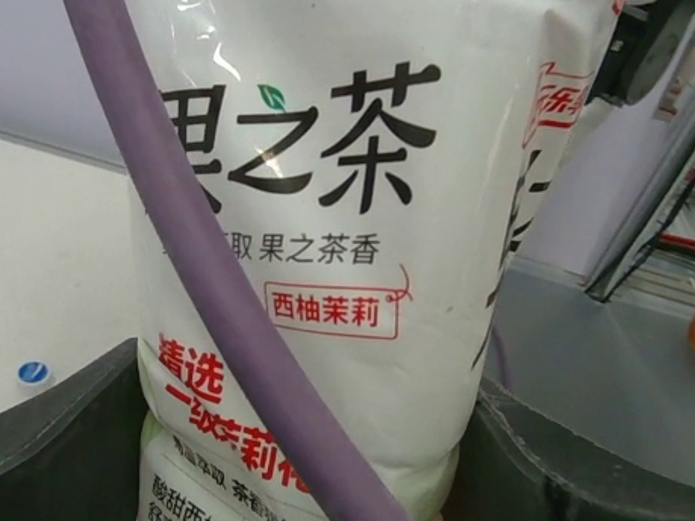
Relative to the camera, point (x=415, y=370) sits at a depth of 3.5 in.
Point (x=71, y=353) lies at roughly 23.8 in from the camera.
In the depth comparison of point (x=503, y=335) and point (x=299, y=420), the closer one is point (x=299, y=420).
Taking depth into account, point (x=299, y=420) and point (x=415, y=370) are 0.7 in apart.
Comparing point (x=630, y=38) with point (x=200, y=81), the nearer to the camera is point (x=200, y=81).
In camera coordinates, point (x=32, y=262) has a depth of 27.0 in.
